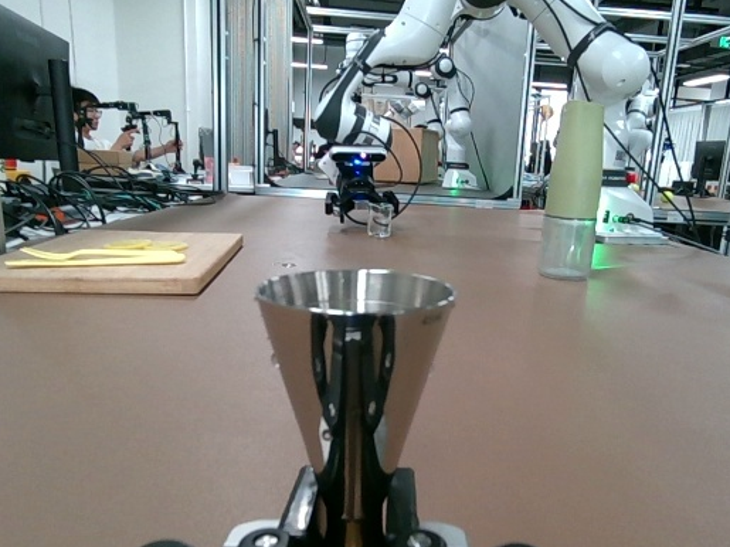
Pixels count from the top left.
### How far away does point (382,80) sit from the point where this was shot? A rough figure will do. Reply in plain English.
The estimated depth of point (382,80) from the camera is 1192 mm.

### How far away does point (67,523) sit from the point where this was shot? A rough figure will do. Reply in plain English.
The estimated depth of point (67,523) from the camera is 218 mm.

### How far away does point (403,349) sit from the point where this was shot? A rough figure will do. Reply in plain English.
The estimated depth of point (403,349) from the camera is 117 mm.

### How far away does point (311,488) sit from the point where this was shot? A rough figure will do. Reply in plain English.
The estimated depth of point (311,488) from the camera is 145 mm.

